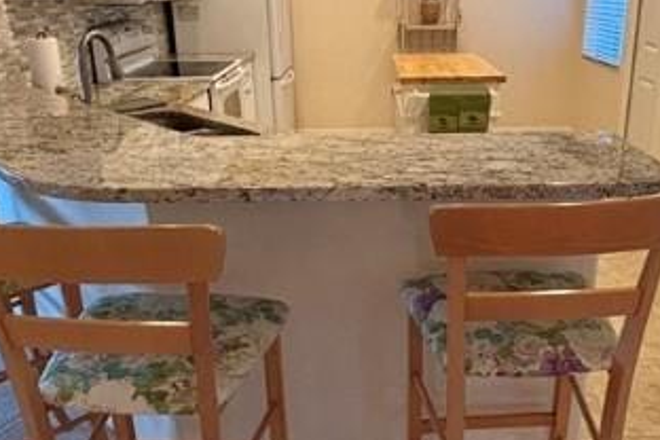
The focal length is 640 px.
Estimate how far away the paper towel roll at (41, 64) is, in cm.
271.7
